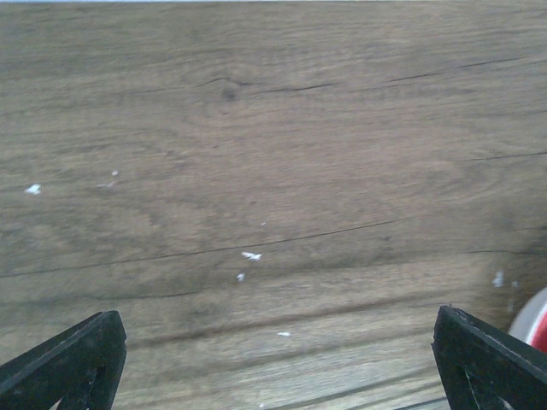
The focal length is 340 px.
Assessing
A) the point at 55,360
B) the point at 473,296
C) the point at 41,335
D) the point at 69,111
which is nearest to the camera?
the point at 55,360

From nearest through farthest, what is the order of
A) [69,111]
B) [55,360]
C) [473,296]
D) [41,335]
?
1. [55,360]
2. [41,335]
3. [69,111]
4. [473,296]

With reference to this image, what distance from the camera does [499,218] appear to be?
32.1 centimetres

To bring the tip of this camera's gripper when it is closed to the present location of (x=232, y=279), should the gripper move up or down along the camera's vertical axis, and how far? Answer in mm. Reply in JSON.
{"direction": "down", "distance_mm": 26}

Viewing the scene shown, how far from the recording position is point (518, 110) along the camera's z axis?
1.111ft

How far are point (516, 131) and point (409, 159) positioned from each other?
0.123 meters

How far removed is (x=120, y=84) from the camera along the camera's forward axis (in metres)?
0.288

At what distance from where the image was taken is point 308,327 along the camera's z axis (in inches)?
11.20

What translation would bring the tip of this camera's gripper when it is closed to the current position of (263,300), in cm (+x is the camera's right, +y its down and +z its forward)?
(-1.2, 4.3, 18.7)

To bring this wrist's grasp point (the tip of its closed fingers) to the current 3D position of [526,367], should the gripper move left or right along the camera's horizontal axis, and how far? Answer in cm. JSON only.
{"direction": "right", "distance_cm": 4.5}

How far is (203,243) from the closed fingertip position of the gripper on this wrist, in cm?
19.6

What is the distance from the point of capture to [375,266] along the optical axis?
0.299 metres

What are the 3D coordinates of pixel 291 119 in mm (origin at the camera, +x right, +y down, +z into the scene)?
(13, -81, 305)

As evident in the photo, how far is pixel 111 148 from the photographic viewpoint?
0.281 metres

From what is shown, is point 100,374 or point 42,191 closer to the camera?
point 100,374

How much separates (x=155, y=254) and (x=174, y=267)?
19 mm

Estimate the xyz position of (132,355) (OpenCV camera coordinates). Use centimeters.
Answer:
(-11.5, 11.7, 26.3)

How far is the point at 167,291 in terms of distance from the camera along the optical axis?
0.896ft

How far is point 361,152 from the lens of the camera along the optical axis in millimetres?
310

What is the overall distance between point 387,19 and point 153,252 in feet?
1.032

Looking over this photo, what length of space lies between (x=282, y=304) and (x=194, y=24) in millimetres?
263

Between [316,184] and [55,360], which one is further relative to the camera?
[316,184]

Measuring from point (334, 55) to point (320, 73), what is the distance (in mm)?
24

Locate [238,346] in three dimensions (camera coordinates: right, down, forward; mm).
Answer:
(-32, 114, 275)

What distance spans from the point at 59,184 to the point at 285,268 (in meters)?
0.199

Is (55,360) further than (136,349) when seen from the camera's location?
No

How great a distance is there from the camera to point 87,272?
0.267 meters
